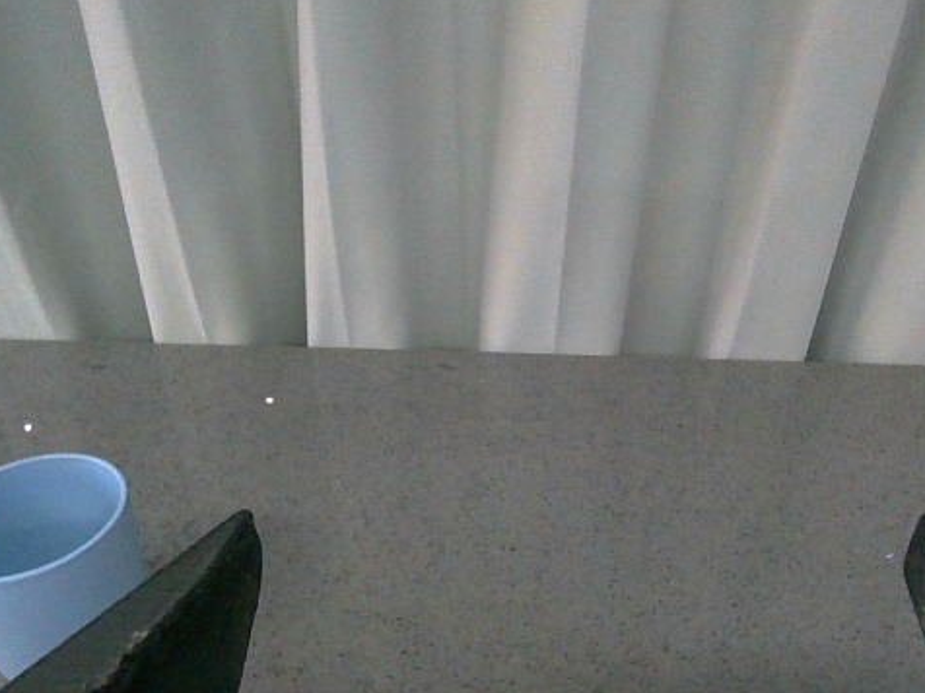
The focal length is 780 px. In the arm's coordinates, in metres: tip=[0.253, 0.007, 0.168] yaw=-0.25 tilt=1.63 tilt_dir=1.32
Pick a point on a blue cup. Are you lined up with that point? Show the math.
Blue cup: pixel (28, 550)
Spot straight below the gripper: below the picture
Error right in the picture ≈ -0.232 m
Error up in the picture ≈ 0.215 m
Picture right, in the arm's axes = (cos(yaw), sin(yaw)) = (cos(-0.25), sin(-0.25)) = (0.969, -0.247)
Picture up, in the arm's axes = (-sin(yaw), cos(yaw)) = (0.247, 0.969)
Move = error right × picture right + error up × picture up = -0.232 × (0.969, -0.247) + 0.215 × (0.247, 0.969) = (-0.172, 0.266) m
Target = tip + move = (0.253, 0.007) + (-0.172, 0.266) = (0.081, 0.273) m
Length of the move = √((-0.172)² + 0.266²) = 0.317 m
Lined up (within 0.02 m)? 0.317 ≥ 0.02, so no
